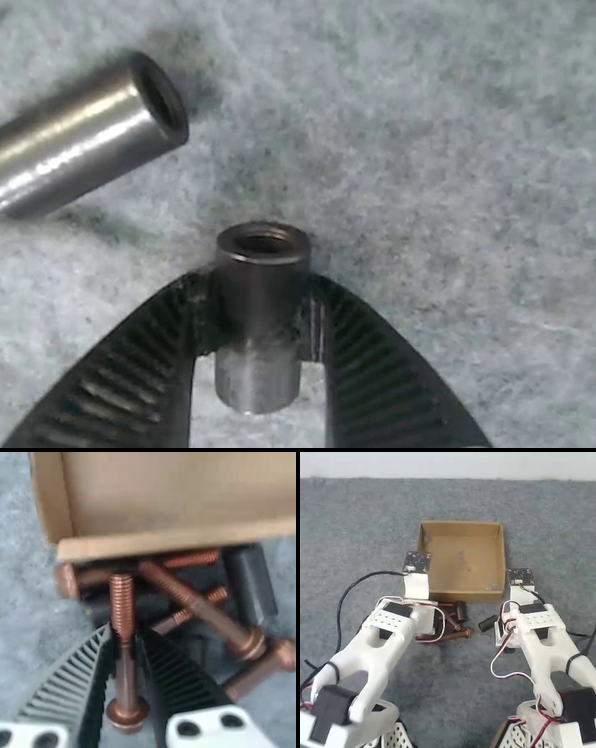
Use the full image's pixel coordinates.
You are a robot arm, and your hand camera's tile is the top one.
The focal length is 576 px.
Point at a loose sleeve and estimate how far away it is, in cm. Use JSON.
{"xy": [77, 152], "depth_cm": 9.6}
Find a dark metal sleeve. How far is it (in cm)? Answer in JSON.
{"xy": [260, 378], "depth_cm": 11.0}
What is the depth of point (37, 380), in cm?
12.9
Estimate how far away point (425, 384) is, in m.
0.09
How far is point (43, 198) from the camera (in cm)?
10.0
